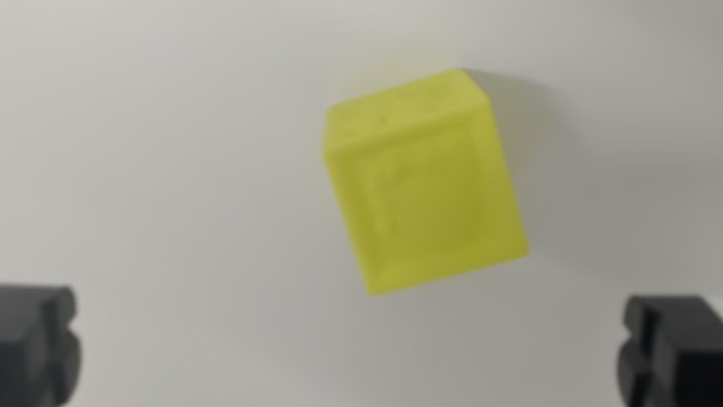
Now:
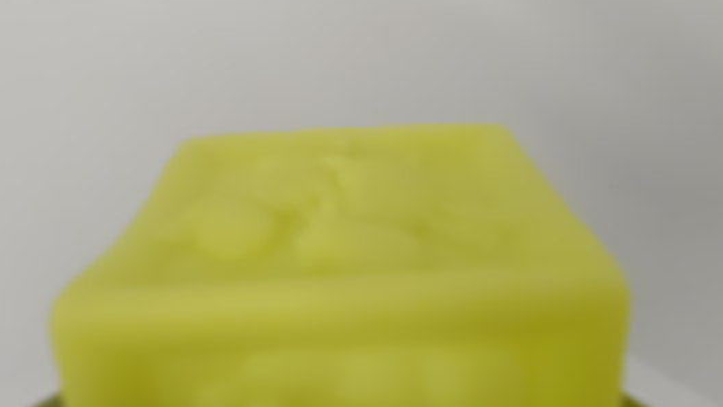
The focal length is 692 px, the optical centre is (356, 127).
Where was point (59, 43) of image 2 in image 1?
[55, 233]
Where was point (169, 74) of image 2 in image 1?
[196, 236]
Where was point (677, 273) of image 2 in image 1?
out of view
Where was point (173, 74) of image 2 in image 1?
[201, 235]
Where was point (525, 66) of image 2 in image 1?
[642, 111]
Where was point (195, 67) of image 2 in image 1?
[225, 220]
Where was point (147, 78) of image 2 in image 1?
[171, 248]
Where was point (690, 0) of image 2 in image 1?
out of view
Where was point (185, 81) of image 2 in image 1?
[218, 239]
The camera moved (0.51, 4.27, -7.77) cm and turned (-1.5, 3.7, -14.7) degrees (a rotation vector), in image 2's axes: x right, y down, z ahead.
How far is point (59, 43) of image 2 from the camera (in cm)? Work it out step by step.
Match in image 1: (55, 233)
Lens distortion: small
Corrected for the turn = (55, 233) rotated by (1.5, -3.7, 14.7) degrees = (-14, 130)
Shift in y = 130 - 43 = 87 px
Pixels from centre = 130 - 127 = 3 px
Depth = (focal length * move down - pixels from centre * move ahead) / shift = (692 * 4.27 - 3 * (-7.77)) / 87 = (2954.84 - (-23.31)) / 87 = 2978.15 / 87 = 34.2 cm
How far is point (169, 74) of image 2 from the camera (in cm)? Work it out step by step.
Match in image 1: (196, 236)
Lens distortion: small
Corrected for the turn = (196, 236) rotated by (1.5, -3.7, 14.7) degrees = (129, 169)
Shift in y = 169 - 74 = 95 px
Pixels from centre = 169 - 127 = 42 px
Depth = (focal length * move down - pixels from centre * move ahead) / shift = (692 * 4.27 - 42 * (-7.77)) / 95 = (2954.84 - (-326.34)) / 95 = 3281.18 / 95 = 34.5 cm
